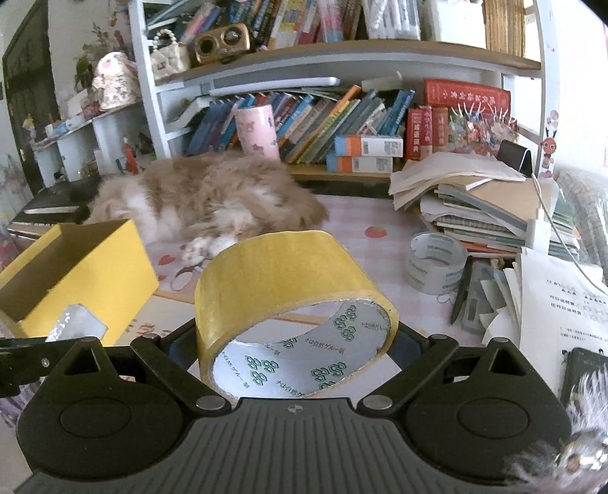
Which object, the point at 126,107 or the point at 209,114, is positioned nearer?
the point at 209,114

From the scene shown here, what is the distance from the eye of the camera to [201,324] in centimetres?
9.4

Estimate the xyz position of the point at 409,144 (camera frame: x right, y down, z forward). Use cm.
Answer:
(25.6, -23.7, 55.9)

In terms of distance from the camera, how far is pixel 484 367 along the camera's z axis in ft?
0.201

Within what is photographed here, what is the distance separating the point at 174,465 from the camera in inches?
1.40

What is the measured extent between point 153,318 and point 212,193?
0.244 meters

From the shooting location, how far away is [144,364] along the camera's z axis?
70 millimetres

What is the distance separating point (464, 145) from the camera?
1.548 feet

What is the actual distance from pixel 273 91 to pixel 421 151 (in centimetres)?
37.8

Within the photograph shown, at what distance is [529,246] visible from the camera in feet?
0.920

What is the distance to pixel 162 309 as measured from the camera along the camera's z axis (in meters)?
0.360

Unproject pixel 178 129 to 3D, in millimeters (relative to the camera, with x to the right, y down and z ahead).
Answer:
(-322, -345, 701)

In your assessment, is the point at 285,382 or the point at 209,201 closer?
the point at 285,382

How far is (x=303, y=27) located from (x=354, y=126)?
267mm

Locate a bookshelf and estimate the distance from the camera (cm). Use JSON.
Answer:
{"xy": [342, 61], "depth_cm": 57.5}

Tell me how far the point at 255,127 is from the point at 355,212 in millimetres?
294

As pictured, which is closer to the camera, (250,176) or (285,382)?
(285,382)

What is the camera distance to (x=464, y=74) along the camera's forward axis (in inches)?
21.47
